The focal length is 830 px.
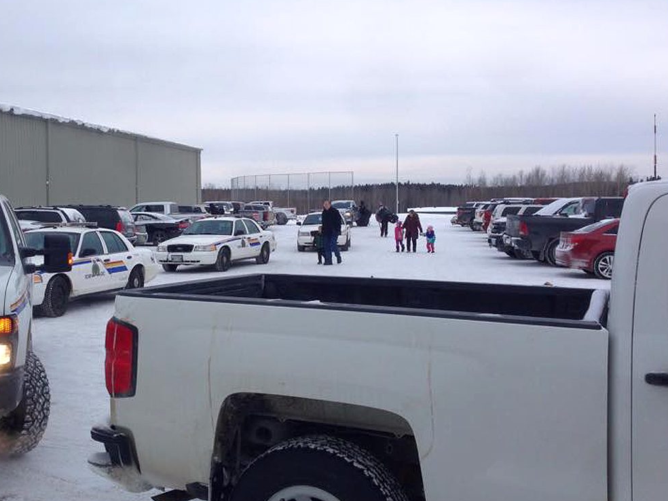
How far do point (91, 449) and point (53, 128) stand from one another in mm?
2920

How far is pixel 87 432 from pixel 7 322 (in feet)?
5.63

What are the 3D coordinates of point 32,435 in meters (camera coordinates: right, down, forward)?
(-2.13, 1.31, 5.68)

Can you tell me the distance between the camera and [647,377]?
10.8ft

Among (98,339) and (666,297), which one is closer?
(666,297)

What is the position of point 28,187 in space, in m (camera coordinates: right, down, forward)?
(-2.92, -0.61, 7.65)

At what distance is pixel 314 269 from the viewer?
2012 centimetres

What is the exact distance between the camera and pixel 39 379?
18.9ft

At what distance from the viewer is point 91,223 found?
1693cm

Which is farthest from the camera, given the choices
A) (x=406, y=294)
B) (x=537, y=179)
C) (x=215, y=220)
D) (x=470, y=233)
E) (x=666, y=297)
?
(x=470, y=233)

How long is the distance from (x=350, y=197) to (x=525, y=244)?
5.60 meters

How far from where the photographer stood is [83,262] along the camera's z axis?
12.6 m

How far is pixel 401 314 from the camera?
11.5 ft

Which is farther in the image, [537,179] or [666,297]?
[537,179]

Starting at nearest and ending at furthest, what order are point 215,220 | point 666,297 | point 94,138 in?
1. point 666,297
2. point 94,138
3. point 215,220

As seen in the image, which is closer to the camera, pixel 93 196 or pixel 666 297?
pixel 666 297

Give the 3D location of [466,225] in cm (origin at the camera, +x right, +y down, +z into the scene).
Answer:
(629, -124, 4128)

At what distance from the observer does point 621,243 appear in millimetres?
3610

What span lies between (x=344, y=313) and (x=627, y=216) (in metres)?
1.25

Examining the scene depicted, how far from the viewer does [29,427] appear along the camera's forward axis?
562 centimetres

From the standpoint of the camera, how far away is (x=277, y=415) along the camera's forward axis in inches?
150

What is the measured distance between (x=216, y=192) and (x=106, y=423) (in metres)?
7.94

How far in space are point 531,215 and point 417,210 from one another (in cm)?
276
